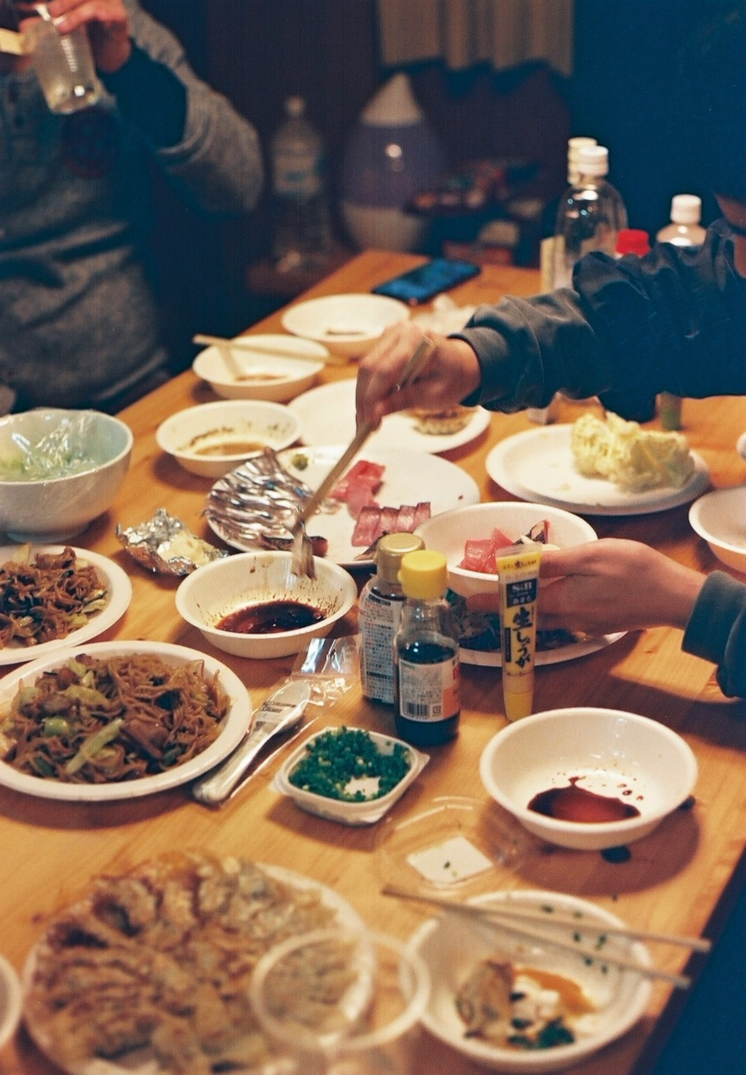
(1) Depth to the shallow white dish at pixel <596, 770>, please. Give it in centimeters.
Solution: around 117.8 cm
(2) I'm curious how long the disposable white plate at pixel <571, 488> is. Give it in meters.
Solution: around 0.173 m
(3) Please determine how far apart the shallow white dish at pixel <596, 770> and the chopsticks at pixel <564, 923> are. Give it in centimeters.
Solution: around 16.7 cm
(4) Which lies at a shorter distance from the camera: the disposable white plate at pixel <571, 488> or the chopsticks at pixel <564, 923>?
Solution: the chopsticks
